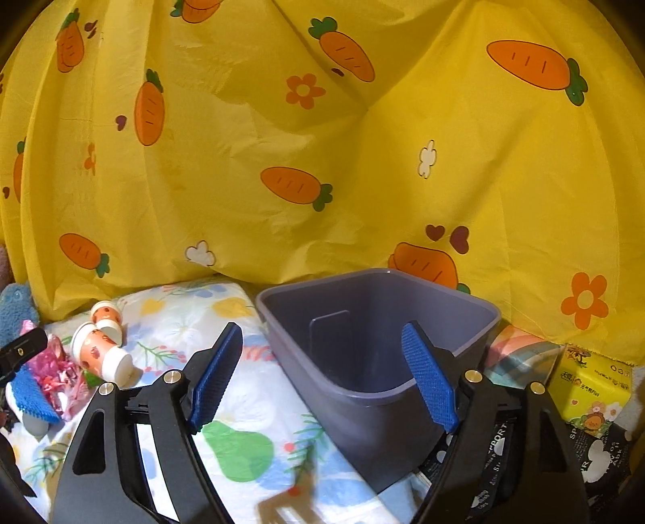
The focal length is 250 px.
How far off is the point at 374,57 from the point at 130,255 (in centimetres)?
63.7

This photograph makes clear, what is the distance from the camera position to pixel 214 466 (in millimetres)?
152

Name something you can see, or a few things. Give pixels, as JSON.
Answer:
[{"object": "yellow tissue pack", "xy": [591, 397]}]

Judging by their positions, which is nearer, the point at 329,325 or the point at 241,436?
the point at 241,436

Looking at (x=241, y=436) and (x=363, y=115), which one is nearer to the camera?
(x=241, y=436)

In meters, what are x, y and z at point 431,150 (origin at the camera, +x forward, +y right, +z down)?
(0.369, 0.194, -0.198)

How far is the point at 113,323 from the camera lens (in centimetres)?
30.3

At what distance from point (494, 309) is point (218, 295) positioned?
1.477 feet

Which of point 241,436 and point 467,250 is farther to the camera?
point 467,250

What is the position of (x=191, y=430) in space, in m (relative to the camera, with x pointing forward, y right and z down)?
(0.055, -0.039, 0.050)

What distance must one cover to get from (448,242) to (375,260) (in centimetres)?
20.3

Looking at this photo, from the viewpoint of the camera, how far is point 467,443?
4.4cm

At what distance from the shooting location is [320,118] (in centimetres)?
48.4

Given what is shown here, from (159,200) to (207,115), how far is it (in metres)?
0.225

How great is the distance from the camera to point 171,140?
0.375 meters

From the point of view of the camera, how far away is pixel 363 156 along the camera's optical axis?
1.735 ft

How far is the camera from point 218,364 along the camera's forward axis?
0.081 m

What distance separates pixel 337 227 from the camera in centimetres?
59.4
